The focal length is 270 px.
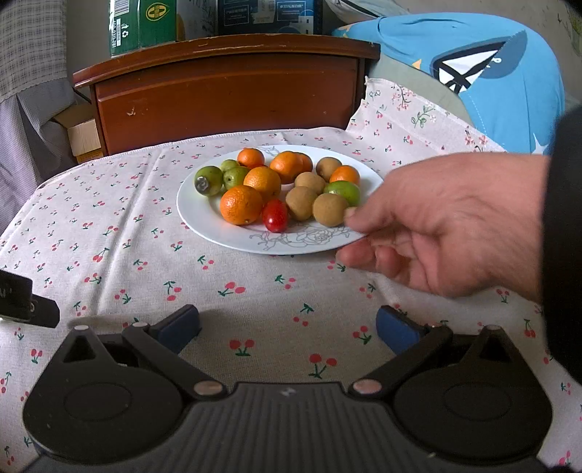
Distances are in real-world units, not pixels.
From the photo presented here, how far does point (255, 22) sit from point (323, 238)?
22.55 inches

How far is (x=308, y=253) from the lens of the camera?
19.9 cm

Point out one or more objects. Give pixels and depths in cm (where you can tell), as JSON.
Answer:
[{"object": "blue cushion", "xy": [501, 73]}, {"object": "red tomato", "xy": [275, 215], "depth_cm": 20.4}, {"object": "white plate", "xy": [204, 222], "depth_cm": 21.0}, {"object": "brown wooden cabinet", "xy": [226, 95], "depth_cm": 36.2}]

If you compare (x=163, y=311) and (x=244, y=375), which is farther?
(x=163, y=311)

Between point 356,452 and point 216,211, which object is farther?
point 216,211

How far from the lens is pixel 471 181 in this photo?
99 millimetres

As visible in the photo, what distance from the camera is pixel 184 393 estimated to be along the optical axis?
54 mm

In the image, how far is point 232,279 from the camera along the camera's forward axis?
7.04 inches

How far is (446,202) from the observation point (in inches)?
4.36

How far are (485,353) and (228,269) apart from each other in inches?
6.37

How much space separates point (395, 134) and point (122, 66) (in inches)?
16.10

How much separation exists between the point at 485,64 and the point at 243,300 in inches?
11.95

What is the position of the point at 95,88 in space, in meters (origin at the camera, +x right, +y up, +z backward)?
(-0.308, 0.250, -0.296)

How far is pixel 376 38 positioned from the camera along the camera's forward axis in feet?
1.084

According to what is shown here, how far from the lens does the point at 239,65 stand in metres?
0.333

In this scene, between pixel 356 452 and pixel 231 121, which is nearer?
pixel 356 452

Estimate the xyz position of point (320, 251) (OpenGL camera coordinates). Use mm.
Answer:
(24, -5, -200)

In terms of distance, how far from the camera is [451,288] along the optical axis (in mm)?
127
